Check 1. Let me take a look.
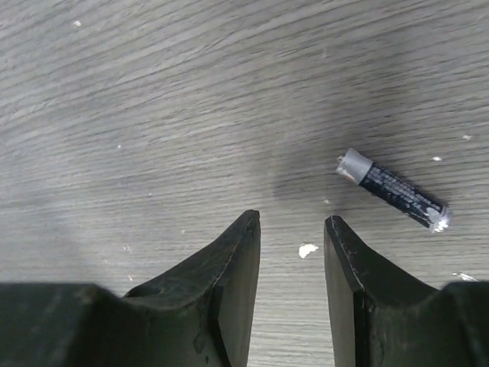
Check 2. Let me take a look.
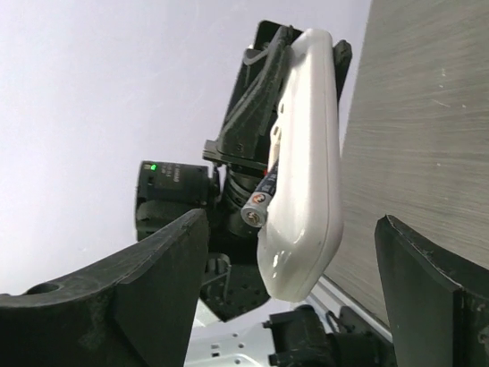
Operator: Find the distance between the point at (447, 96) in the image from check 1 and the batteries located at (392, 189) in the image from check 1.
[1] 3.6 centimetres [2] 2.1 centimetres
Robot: 1
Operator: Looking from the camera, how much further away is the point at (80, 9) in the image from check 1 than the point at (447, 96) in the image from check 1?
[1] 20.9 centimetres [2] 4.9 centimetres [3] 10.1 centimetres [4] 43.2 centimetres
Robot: 2
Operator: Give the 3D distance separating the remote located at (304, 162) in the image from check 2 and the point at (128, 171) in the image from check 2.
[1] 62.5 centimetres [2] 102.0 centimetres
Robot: 1
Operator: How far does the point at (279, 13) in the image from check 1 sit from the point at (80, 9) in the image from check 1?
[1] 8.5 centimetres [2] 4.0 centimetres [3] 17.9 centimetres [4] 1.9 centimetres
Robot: 1
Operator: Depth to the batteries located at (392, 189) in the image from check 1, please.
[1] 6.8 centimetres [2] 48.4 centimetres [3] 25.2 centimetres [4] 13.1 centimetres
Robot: 4
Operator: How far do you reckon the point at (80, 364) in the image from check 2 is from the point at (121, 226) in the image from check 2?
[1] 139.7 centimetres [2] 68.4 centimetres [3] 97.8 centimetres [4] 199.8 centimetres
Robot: 2
